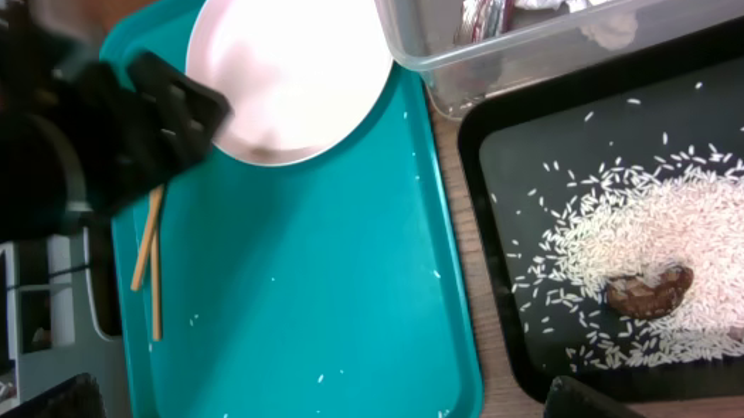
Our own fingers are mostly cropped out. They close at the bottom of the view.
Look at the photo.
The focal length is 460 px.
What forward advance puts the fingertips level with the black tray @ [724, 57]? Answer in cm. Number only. 20.9
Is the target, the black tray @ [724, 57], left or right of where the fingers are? right
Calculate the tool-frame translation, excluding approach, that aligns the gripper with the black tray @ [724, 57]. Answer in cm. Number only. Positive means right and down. (23.0, -5.4)
